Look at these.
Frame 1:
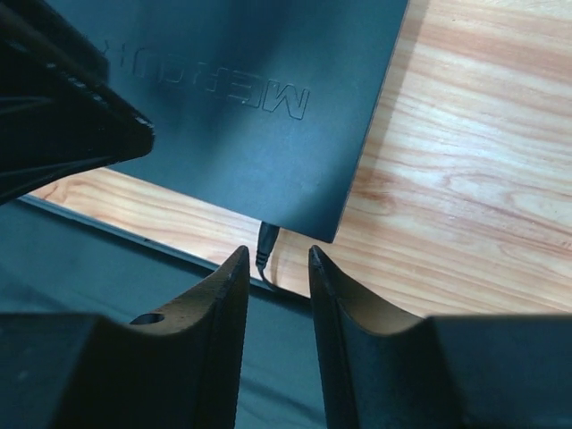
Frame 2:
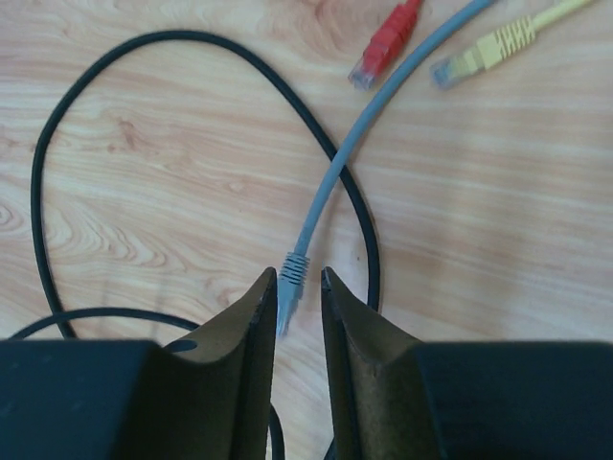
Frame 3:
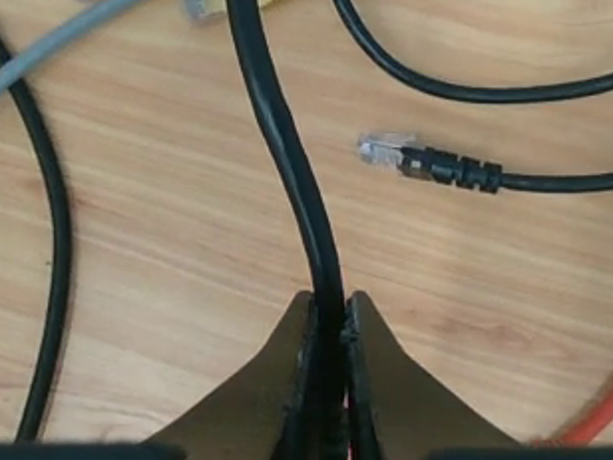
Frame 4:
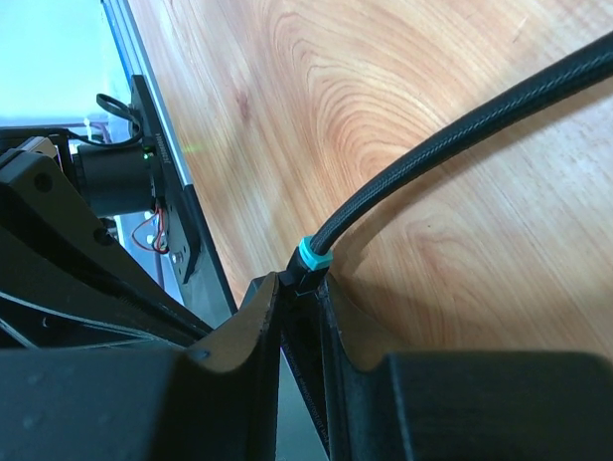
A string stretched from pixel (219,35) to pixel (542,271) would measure 187 millimetres.
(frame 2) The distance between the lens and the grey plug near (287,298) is 201 millimetres.
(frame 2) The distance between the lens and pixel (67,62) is 292 millimetres.
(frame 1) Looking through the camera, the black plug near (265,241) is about 167 millimetres away.
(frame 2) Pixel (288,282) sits 199 millimetres from the camera.
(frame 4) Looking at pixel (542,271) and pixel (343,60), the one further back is pixel (343,60).
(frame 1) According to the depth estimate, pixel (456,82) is 134 millimetres from the camera.
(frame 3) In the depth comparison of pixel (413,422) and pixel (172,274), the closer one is pixel (413,422).
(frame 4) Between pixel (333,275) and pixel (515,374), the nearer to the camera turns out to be pixel (515,374).
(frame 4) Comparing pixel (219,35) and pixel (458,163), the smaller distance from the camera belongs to pixel (458,163).
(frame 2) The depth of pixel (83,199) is 286 millimetres.
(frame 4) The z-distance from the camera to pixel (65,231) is 156 millimetres.
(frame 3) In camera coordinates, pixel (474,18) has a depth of 252 millimetres.
